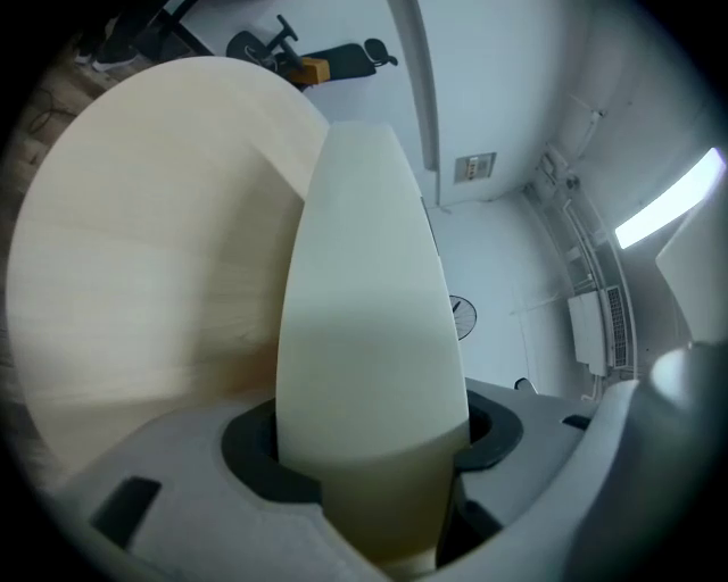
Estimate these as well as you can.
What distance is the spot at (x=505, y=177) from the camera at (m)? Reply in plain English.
The depth is 1.74 metres.

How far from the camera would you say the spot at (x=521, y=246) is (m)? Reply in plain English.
Its depth is about 1.90 metres.

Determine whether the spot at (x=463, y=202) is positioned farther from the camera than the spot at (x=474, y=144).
yes

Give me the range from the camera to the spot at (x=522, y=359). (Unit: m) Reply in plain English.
The camera is 1.71 metres from the spot at (x=522, y=359).

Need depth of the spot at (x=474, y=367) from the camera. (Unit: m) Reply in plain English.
The camera is 1.92 metres from the spot at (x=474, y=367).

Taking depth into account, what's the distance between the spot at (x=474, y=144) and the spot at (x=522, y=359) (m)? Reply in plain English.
It comes to 2.66 metres.

